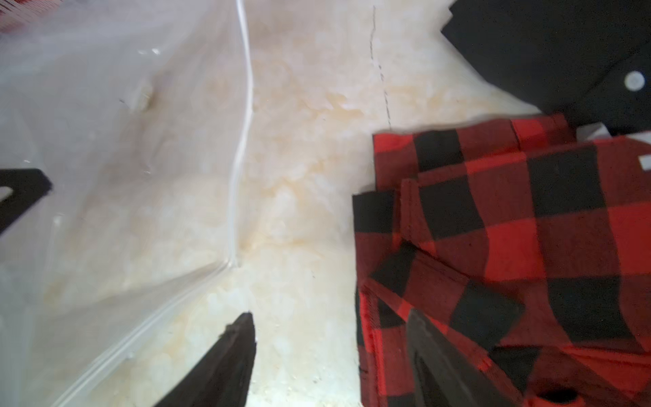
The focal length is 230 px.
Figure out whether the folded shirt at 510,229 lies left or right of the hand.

Right.

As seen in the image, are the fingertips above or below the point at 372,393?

In the image, the fingertips are above the point at 372,393.

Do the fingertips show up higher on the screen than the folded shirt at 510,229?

No.

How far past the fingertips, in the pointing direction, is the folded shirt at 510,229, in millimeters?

75 mm more.

